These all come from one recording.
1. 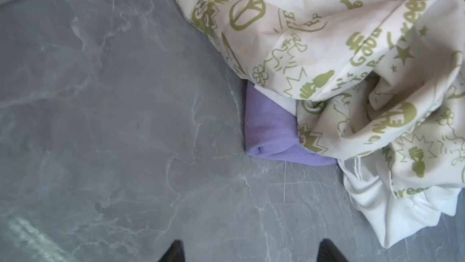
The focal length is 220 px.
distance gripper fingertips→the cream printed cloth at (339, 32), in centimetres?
13.1 centimeters.
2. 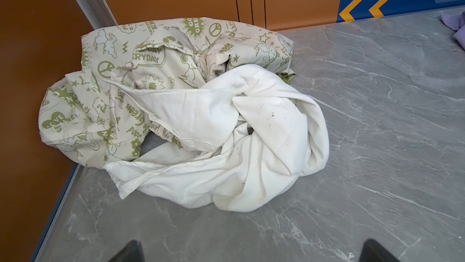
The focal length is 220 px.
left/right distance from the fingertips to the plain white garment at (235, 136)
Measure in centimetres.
Left 2.4 centimeters.
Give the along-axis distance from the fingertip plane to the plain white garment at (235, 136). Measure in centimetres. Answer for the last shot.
20.7 centimeters.
